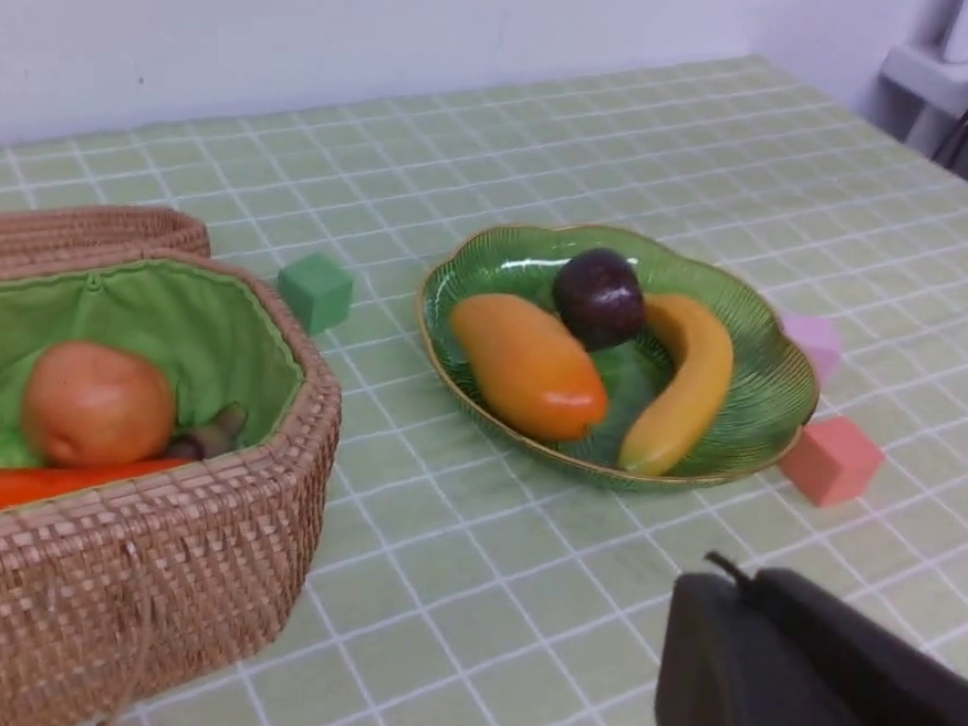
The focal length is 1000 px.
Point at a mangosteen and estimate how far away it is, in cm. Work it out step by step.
Location: (600, 306)
Edges: (577, 255), (621, 342)
Size in pixels = √((621 - 577)² + (342 - 255)²) = 97 px
True size ≈ 6.2 cm
Depth = focal length × true size / size in pixels = 1000 × 6.2 / 97 = 63.9 cm
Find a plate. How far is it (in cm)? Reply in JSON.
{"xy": [511, 259], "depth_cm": 68.9}
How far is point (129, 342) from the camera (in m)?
0.493
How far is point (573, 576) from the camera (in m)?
0.540
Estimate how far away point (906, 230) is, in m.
0.868
